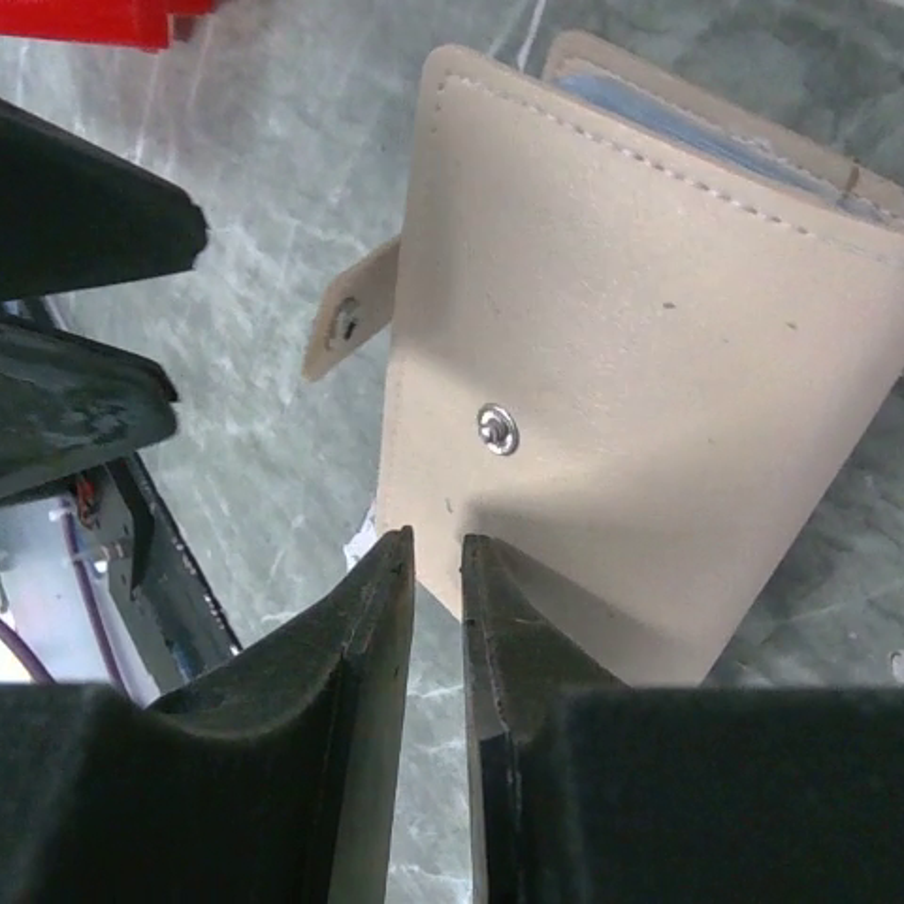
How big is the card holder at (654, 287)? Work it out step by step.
Physical size ≈ 7.8 cm
Edges: (513, 547), (726, 102)
Apparent size = sqrt((726 - 513)^2 + (547 - 102)^2) = 493 px
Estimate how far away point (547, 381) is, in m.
0.126
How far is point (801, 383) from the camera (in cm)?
10.0
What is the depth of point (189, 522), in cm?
36.1
